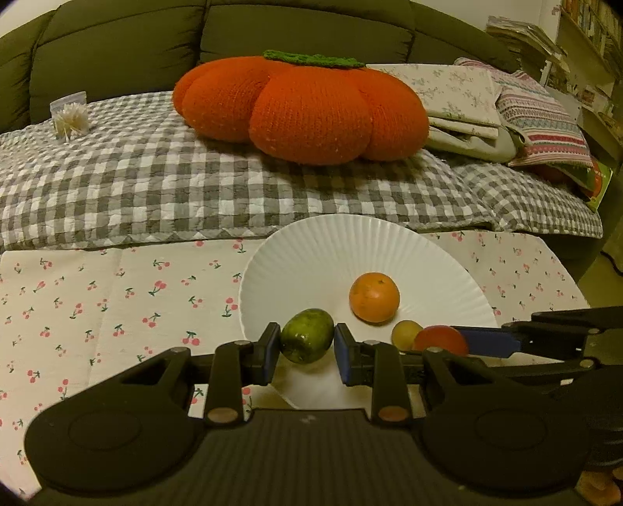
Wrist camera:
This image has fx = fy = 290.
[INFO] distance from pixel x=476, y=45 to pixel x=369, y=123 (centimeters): 88
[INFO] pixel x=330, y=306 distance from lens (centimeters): 24
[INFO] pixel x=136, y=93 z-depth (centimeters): 57
